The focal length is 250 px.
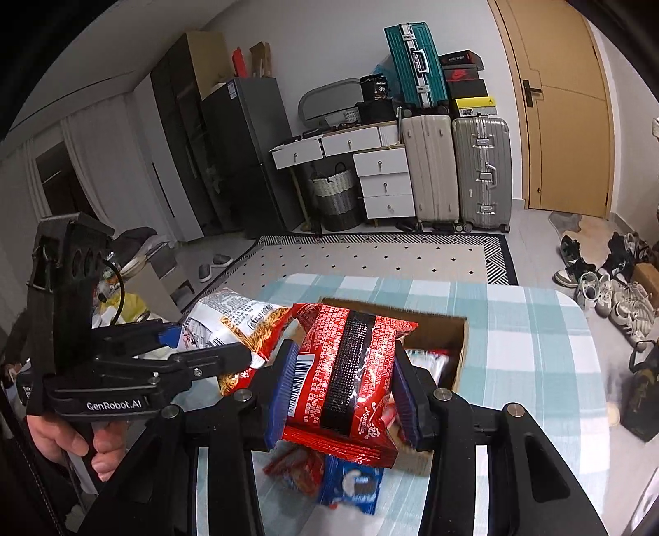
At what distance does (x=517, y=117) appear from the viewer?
1500mm

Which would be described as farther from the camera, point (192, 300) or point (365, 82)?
point (192, 300)

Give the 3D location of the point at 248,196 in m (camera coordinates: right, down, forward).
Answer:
(-0.894, -0.857, 2.238)

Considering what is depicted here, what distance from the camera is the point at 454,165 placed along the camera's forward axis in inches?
66.67

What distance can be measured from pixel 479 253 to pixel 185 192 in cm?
337.0

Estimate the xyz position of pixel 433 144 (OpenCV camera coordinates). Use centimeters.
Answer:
(72.4, -109.2, 165.5)

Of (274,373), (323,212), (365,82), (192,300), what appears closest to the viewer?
(274,373)

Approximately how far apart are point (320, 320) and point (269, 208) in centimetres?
231.8

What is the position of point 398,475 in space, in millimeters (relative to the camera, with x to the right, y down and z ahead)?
(72, 235, 240)

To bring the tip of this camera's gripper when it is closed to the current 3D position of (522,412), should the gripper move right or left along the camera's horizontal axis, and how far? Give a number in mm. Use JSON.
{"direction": "right", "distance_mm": 58}

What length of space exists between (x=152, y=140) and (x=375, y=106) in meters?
2.968

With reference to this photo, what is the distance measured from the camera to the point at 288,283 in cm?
65.1

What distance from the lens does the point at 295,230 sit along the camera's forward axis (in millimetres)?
2446

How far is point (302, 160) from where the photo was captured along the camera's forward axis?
193.0 cm

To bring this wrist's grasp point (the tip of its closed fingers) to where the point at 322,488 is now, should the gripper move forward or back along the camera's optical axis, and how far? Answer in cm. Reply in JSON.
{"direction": "forward", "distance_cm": 8.0}

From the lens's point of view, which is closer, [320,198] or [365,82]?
[365,82]

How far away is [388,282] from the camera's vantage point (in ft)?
1.881

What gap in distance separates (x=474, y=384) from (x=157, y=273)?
2.028 meters

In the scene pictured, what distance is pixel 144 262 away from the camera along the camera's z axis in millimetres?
1137

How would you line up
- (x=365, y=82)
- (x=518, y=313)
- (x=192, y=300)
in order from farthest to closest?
(x=192, y=300)
(x=365, y=82)
(x=518, y=313)

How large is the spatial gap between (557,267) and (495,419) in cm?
199.8

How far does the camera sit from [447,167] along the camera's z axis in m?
1.727

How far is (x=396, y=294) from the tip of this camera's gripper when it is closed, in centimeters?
41.9

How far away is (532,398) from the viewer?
0.848ft

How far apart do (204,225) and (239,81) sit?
2040mm

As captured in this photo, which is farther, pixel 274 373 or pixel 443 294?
pixel 443 294

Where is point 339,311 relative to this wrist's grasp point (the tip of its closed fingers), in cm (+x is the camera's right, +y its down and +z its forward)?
(-0.2, -2.2, 0.4)
